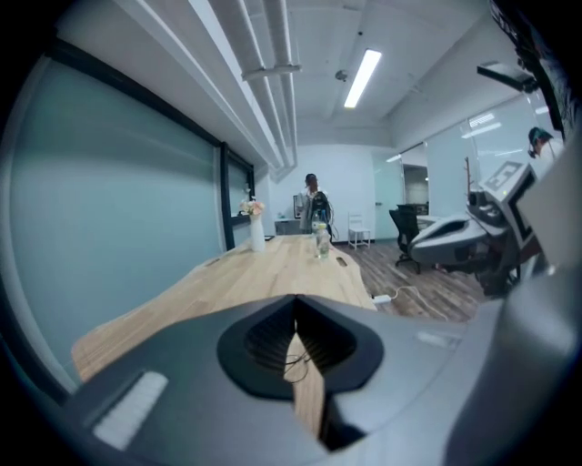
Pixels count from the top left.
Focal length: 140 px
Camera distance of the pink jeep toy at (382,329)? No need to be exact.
I can't tell, because I don't see any pink jeep toy.

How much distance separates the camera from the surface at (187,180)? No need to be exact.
The range from the camera to the surface at (187,180) is 36 in.

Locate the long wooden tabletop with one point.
(272,272)

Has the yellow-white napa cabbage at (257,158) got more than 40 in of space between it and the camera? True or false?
No yellow-white napa cabbage in view, so I can't say.

